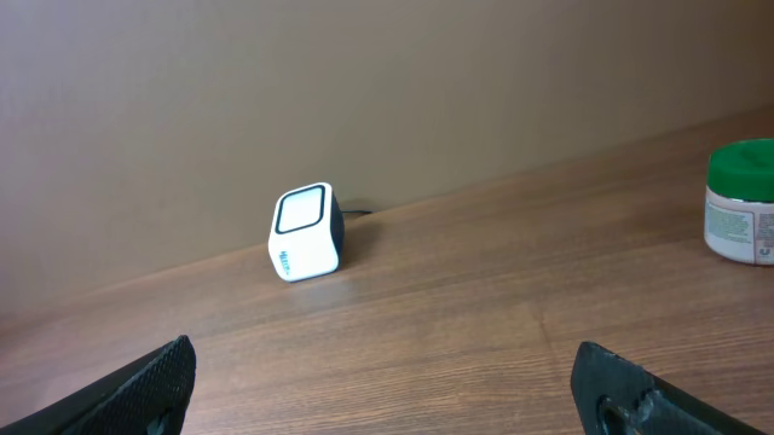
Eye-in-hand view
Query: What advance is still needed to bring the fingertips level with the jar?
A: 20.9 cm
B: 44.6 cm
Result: A
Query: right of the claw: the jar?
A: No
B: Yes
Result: B
